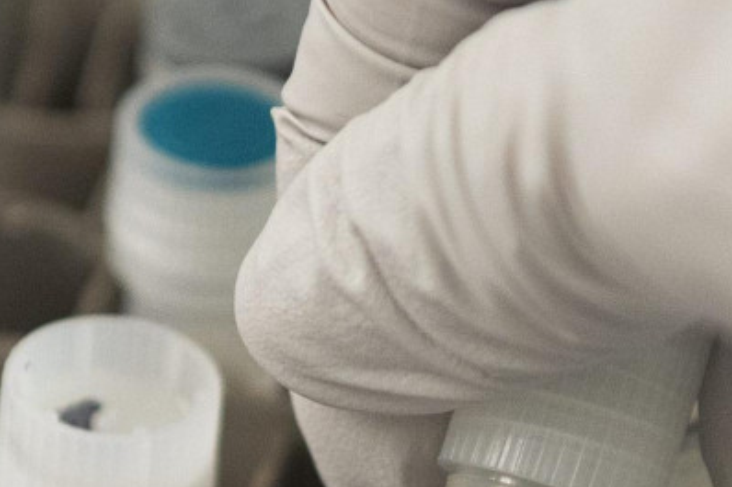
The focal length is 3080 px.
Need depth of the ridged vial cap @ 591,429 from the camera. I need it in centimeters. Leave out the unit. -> 15.8
